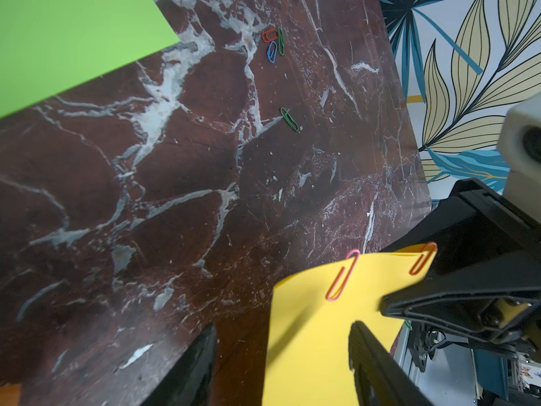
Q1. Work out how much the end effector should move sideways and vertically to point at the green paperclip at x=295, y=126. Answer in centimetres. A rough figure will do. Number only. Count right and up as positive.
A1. +1, +5

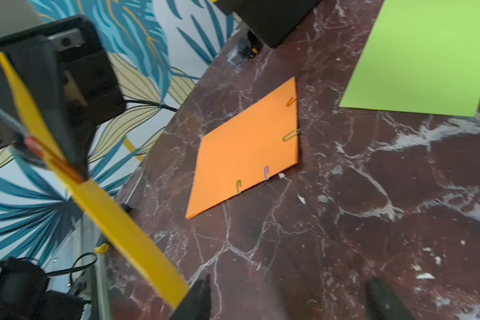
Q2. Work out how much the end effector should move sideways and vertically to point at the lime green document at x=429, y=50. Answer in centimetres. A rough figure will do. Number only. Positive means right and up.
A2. +15, +0

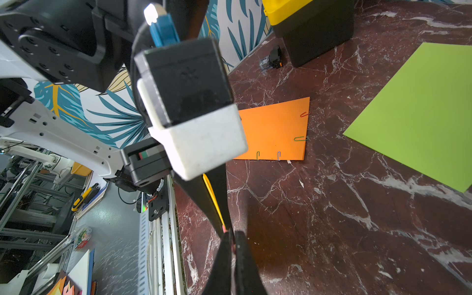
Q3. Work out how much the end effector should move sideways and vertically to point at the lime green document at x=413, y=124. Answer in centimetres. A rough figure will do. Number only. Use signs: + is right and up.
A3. +28, +0

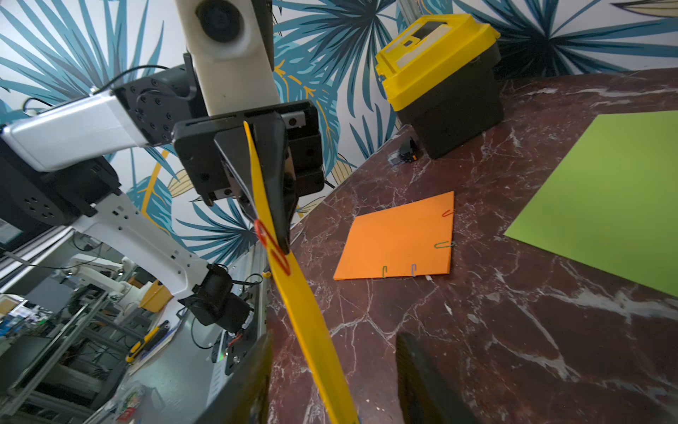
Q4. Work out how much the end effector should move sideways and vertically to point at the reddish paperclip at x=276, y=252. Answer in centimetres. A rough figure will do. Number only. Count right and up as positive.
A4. -2, +3

